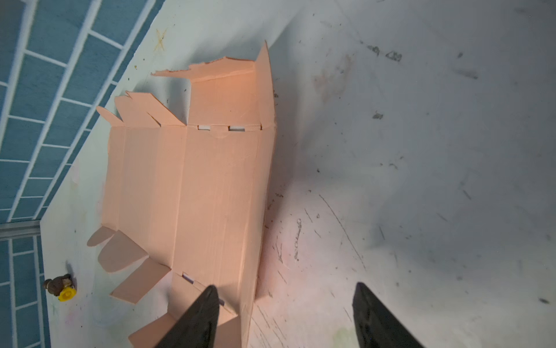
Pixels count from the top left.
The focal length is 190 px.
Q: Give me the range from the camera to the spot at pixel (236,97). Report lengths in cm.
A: I'd say 17 cm.
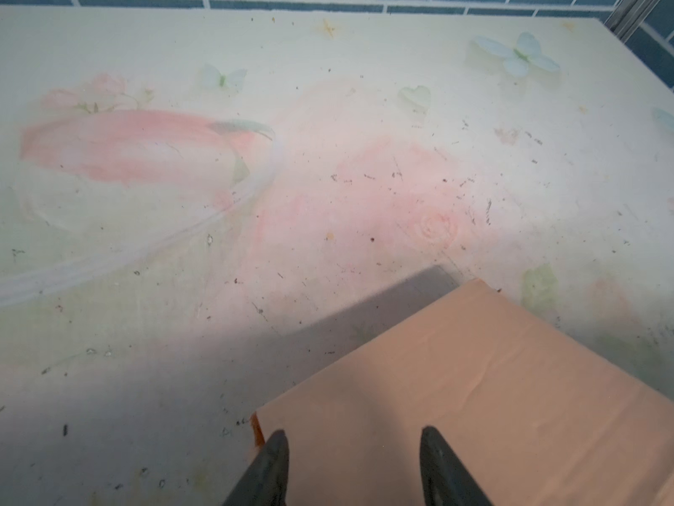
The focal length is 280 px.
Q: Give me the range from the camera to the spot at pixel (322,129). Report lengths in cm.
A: I'd say 28 cm.
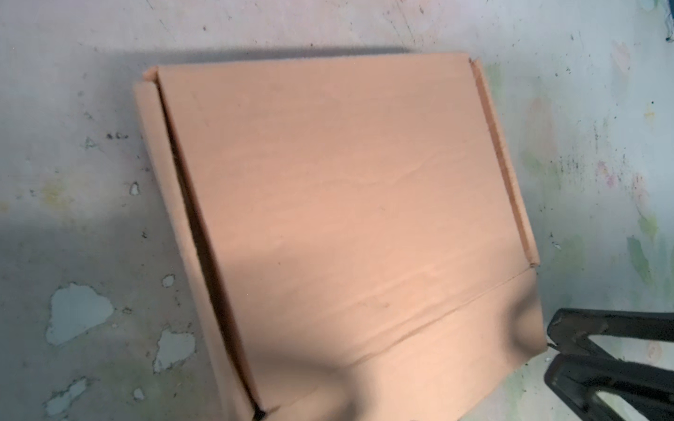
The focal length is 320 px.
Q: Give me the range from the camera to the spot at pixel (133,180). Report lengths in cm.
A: I'd say 12 cm.
